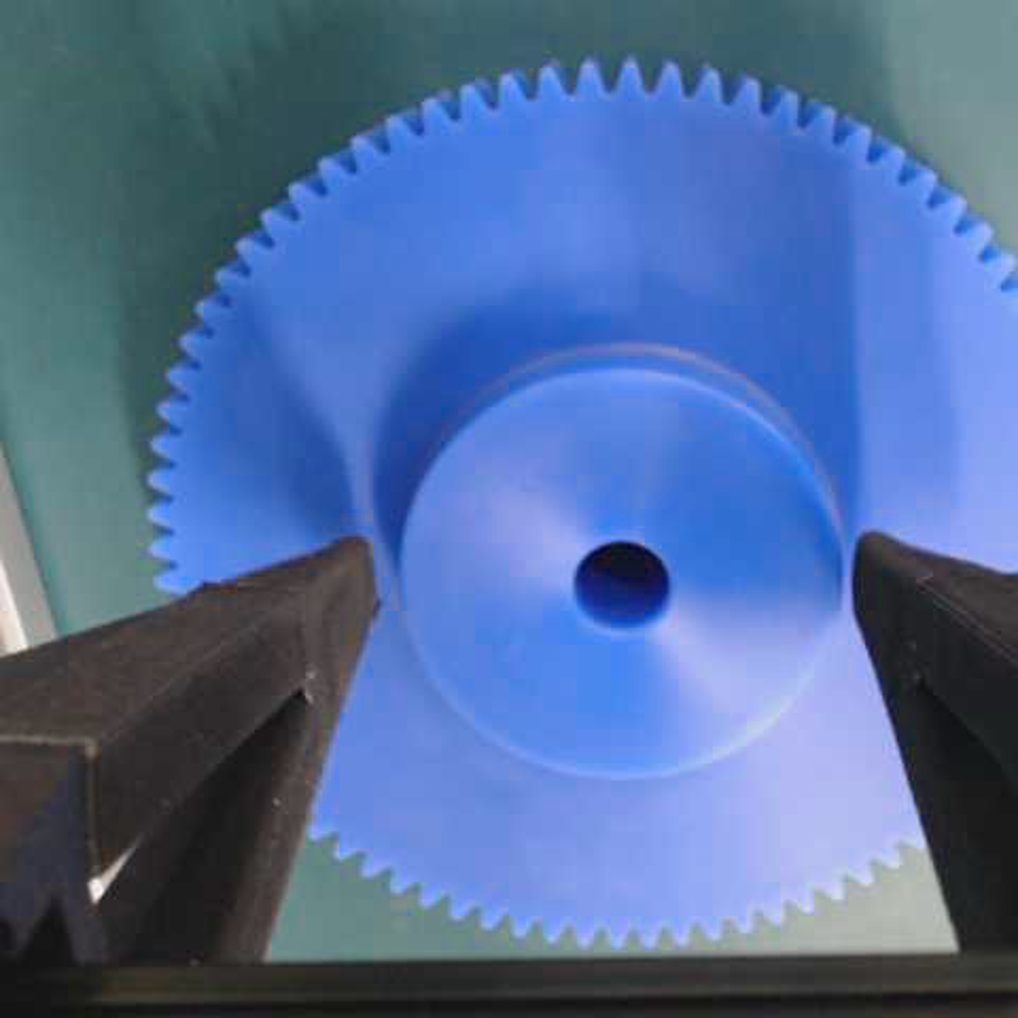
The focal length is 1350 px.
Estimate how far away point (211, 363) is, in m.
0.187
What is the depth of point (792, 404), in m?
0.189
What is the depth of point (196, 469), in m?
0.192
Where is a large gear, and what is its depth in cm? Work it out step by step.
Pixel: (609, 348)
Edges: (371, 872), (847, 119)
Apparent span = sqrt((847 - 371)^2 + (872 - 119)^2) = 891 px
Actual span: about 13.3 cm
Depth = focal length * actual span / apparent span = 1350 * 13.3 / 891 = 20.2 cm
